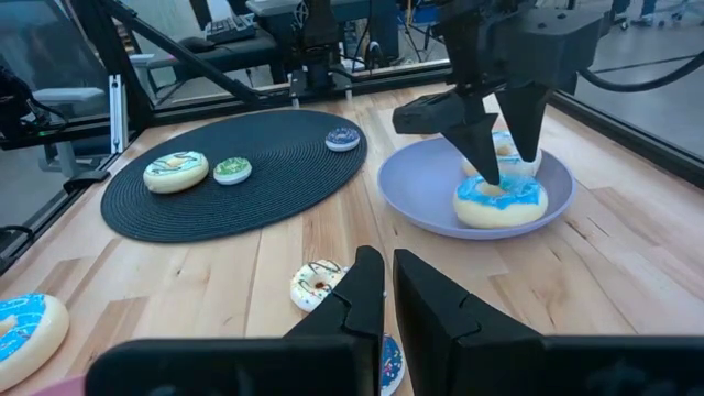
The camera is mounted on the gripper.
How far forward of the tool tip is the small cream donut at pixel (33, 314), along the tool axis (millimetres)? A rough figure will do. 132
From where this photo was taken, how far away is the lavender plate at pixel (421, 175) (millimetres)? A rough figure will do. 422
Where does the small cream donut at pixel (33, 314) sit, left or right, with respect to the gripper? left
Gripper aimed at the lavender plate at pixel (421, 175), within 50 mm? Reply YES or NO. NO
